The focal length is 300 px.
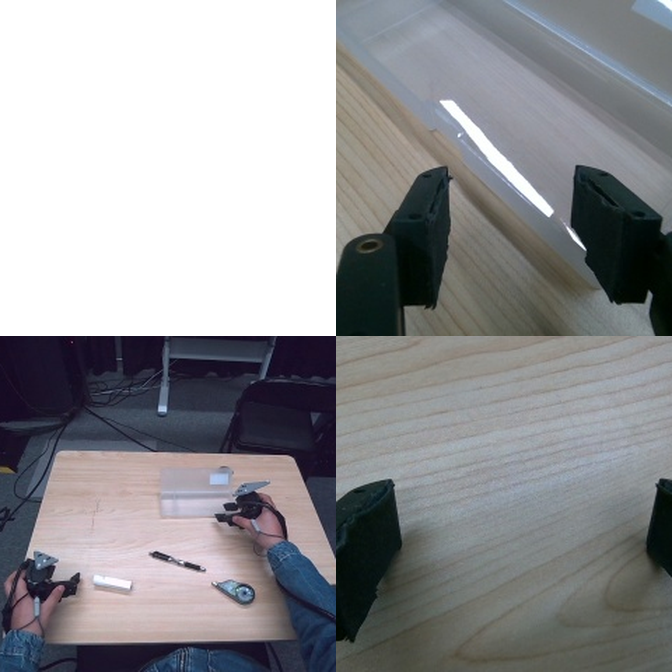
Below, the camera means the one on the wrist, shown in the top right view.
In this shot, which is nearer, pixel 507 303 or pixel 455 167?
pixel 507 303

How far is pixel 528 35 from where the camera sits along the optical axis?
6.82 inches

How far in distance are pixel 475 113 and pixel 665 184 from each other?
88 millimetres

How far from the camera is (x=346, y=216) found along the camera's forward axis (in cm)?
11.6

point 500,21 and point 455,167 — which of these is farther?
point 500,21

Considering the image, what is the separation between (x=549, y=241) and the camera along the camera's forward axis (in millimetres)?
116

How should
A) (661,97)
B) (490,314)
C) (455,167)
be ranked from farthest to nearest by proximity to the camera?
(661,97) > (455,167) > (490,314)

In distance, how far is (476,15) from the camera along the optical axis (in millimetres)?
179

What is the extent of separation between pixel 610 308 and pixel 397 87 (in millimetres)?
134

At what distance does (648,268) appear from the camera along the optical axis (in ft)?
0.238

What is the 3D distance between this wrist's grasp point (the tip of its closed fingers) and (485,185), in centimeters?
1.6

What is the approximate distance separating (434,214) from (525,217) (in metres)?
0.053

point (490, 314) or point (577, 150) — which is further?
point (577, 150)

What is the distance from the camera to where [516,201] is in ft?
0.405

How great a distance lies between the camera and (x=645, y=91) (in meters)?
0.157

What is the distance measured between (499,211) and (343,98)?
0.314 feet

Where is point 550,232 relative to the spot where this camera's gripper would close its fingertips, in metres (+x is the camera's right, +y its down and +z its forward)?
(0.016, 0.016, 0.005)

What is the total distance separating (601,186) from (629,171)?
0.057 metres

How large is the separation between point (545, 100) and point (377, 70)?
88 millimetres

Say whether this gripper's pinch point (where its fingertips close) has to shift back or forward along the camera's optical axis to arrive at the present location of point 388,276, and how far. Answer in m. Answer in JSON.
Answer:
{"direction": "back", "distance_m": 0.057}

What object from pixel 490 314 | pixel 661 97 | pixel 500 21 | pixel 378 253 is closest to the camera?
pixel 378 253

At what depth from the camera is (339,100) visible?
0.471ft

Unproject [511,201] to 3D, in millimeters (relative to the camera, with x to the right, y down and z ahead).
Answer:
(3, 13, 123)

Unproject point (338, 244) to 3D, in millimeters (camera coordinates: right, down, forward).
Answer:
(-63, 29, 111)

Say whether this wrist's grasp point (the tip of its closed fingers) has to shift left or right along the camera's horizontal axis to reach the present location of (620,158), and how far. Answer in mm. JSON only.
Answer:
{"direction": "right", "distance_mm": 49}

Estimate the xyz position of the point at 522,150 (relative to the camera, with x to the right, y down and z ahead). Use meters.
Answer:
(0.008, -0.008, 0.135)

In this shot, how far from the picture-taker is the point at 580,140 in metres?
0.140
